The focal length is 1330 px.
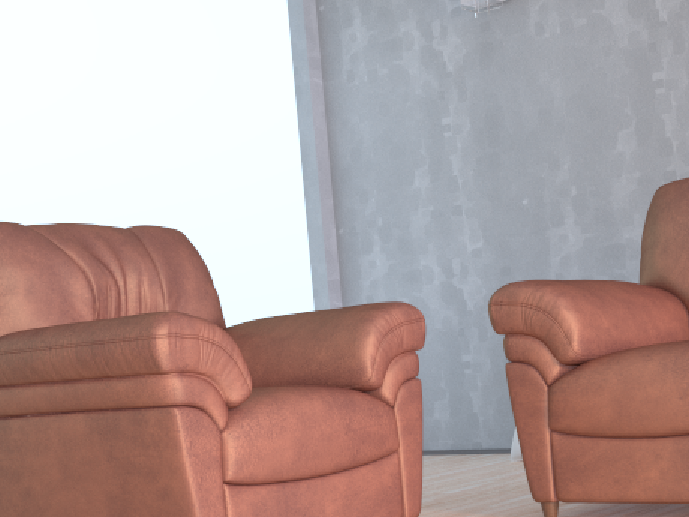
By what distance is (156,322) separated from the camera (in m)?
2.89

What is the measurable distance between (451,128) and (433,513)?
2.41 metres

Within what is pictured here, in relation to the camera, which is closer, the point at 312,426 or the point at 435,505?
the point at 312,426

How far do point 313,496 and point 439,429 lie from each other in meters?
2.83

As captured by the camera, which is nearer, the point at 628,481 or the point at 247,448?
the point at 247,448

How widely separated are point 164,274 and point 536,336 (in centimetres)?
105

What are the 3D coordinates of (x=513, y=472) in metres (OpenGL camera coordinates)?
(0.62, -0.79, -4.85)

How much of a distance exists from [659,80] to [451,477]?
1765 millimetres

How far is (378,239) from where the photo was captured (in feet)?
20.3

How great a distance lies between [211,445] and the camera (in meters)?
2.94

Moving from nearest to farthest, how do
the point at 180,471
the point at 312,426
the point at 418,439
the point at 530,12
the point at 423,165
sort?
the point at 180,471 → the point at 312,426 → the point at 418,439 → the point at 530,12 → the point at 423,165

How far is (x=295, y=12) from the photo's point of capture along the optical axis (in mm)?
6403

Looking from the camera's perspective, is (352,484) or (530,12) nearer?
(352,484)

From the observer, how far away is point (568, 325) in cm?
347

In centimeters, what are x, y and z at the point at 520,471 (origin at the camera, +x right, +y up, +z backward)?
(65, -79, -488)

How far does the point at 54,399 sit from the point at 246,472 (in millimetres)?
489

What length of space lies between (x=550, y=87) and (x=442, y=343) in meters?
1.23

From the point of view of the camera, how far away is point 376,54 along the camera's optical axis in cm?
619

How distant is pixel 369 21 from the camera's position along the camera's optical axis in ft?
20.4

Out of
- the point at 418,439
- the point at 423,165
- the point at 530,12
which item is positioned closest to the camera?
the point at 418,439

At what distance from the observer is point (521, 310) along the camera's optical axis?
11.7 ft

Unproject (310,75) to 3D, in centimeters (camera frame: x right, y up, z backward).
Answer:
(-15, 85, -636)

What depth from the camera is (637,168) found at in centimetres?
529
